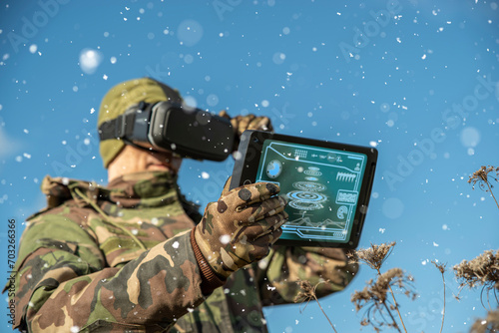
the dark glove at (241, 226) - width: 4 inches
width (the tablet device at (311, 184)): 9 inches
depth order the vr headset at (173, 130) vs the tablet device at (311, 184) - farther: the vr headset
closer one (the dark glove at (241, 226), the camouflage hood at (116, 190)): the dark glove
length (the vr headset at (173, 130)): 11 inches
